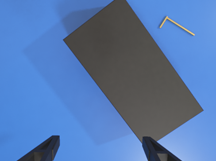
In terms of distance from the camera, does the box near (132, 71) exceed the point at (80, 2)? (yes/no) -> no
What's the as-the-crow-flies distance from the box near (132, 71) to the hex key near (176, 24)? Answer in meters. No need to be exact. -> 0.09
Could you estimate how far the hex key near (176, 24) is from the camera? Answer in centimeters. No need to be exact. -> 25
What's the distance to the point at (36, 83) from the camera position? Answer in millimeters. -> 263
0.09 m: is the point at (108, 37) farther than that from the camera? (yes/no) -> yes
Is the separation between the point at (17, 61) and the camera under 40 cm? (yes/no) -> yes
